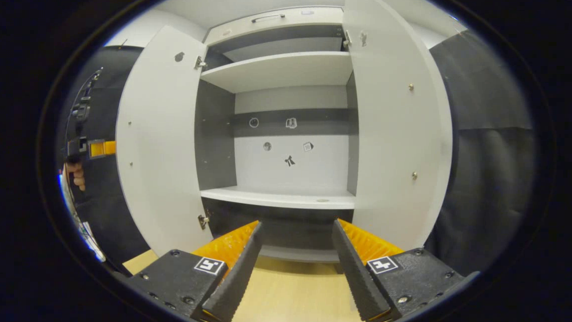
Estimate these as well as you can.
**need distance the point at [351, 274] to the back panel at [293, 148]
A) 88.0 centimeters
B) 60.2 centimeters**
B)

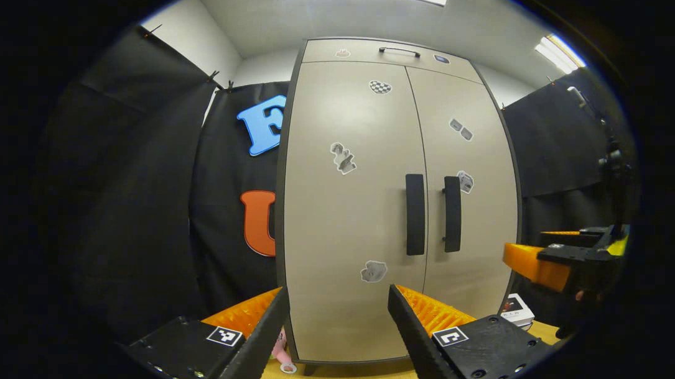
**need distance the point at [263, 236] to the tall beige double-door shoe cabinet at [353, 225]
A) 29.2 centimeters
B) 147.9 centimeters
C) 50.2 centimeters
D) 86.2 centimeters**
C)

